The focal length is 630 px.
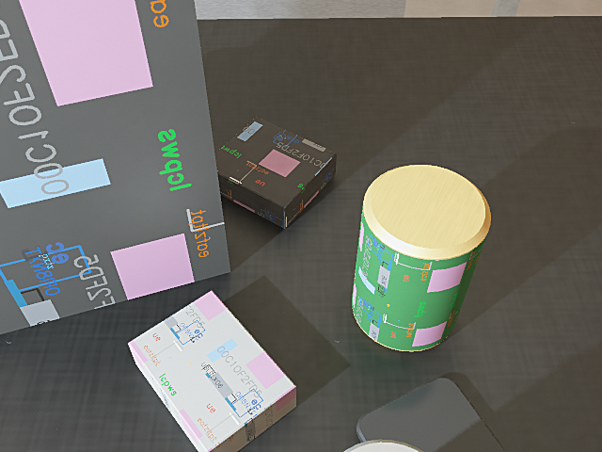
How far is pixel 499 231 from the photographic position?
1.642 feet

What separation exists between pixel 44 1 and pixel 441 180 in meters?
0.235

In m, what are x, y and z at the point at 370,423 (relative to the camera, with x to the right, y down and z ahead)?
(0.042, 0.121, 0.389)

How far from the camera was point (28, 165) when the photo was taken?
1.120ft

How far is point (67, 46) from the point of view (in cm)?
29.9

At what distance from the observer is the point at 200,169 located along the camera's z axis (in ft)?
1.266

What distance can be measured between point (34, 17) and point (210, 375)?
22.1 centimetres

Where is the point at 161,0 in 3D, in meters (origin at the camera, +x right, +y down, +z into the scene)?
(-0.066, -0.107, 0.299)

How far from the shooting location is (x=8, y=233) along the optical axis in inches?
14.63

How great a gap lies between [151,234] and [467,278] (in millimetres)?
202

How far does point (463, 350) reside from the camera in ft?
1.416

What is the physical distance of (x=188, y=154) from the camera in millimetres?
374

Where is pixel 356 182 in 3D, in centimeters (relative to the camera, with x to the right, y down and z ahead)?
(4.6, -3.7, 53.5)

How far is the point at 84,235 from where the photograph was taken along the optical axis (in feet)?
1.293

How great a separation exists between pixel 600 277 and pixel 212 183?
0.294 m

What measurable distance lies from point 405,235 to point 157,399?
0.631 feet

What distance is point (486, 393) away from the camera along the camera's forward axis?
0.412 metres
